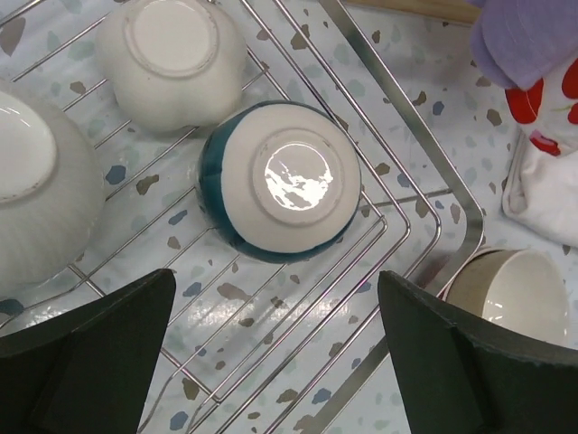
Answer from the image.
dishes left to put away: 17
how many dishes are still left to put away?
there are 17 dishes left to put away.
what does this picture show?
a gripper is above a wire rack holding upside-down bowls on a speckled surface, with a cup and some cloths off to the right.
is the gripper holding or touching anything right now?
it doesn't look like it's holding anything; its jaws are open.
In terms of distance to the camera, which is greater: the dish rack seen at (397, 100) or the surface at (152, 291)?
the dish rack seen at (397, 100)
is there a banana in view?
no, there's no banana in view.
